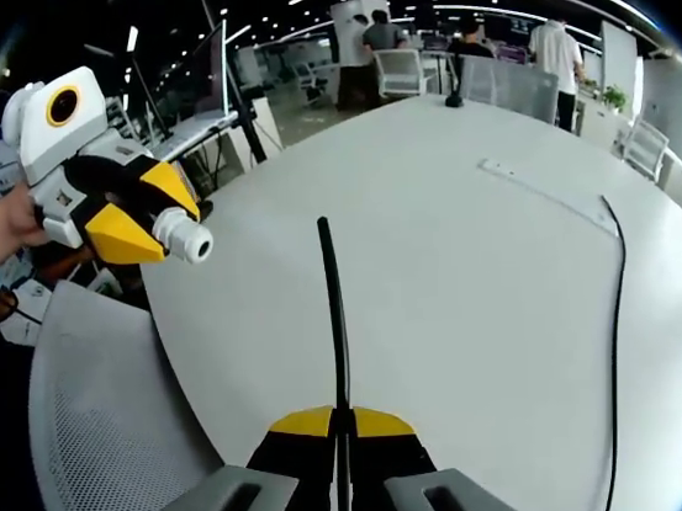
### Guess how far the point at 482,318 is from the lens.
About 22.4 cm

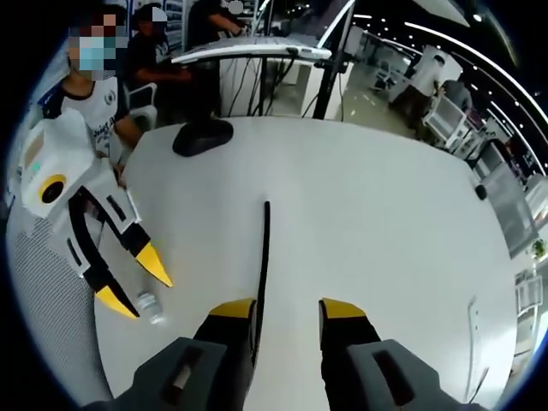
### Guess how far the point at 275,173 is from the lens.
About 24.3 cm

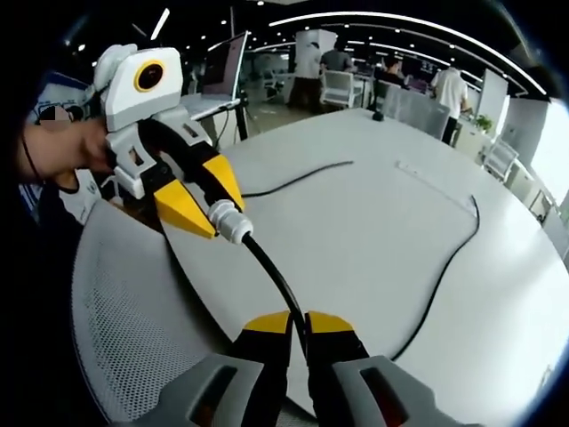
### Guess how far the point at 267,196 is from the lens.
About 38.5 cm

